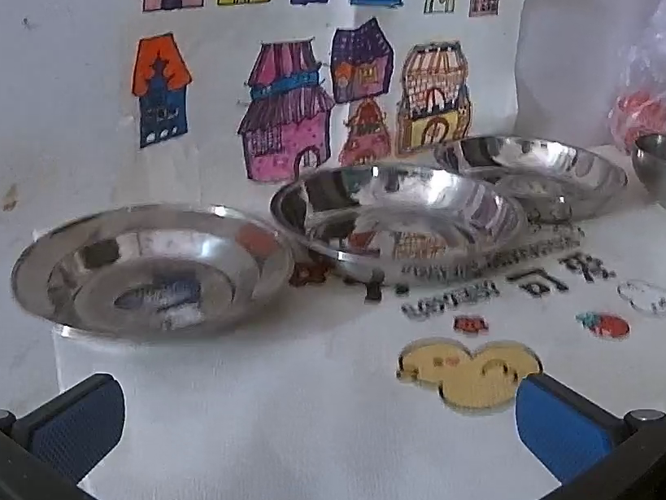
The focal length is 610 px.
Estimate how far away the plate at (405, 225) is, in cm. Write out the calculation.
True size: about 15.5 cm
Edge pixels: (278, 224), (524, 224)
Size in pixels = 524 - 278 = 246 px
Distance from the camera = focal length * true size / size in pixels = 610 * 15.5 / 246 = 38.4 cm
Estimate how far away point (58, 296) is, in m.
0.309
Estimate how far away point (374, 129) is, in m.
0.502
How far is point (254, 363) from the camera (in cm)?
28.3
